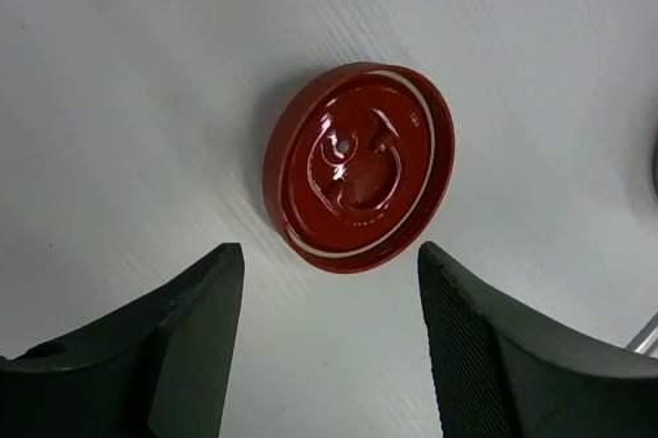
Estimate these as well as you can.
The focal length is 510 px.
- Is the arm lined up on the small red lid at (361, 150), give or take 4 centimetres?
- nope
